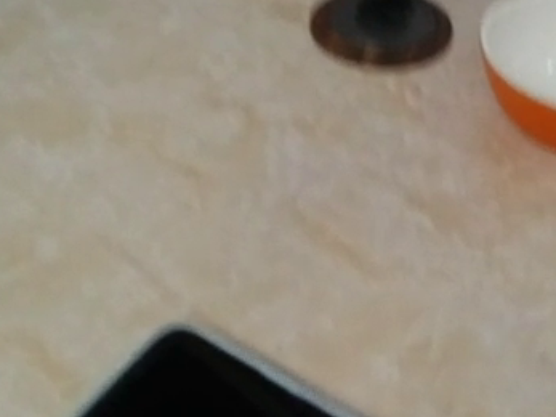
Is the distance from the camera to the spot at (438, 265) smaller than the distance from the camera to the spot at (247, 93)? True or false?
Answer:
True
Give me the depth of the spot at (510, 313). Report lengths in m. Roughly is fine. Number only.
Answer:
0.37
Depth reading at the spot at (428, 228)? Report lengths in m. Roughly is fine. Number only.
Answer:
0.40
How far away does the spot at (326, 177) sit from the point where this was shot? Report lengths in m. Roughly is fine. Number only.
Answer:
0.43
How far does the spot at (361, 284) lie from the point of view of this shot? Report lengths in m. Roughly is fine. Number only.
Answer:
0.38
